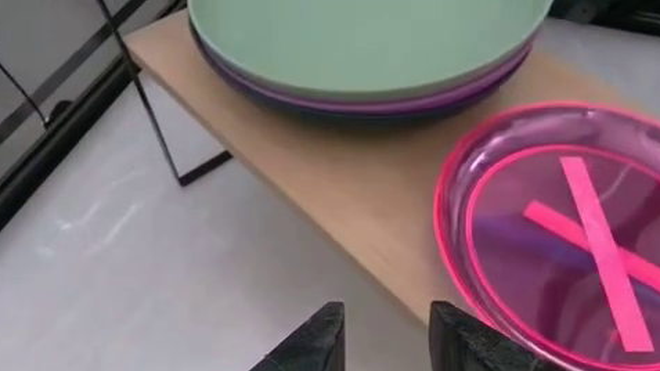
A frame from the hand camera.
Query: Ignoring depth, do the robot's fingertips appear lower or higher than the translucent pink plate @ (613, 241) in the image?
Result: lower
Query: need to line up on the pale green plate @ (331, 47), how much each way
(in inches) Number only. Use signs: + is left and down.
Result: [+0.8, -3.1]
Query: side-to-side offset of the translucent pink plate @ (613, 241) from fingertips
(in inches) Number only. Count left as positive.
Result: -4.7
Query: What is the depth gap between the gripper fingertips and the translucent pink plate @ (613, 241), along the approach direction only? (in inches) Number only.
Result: 4.3
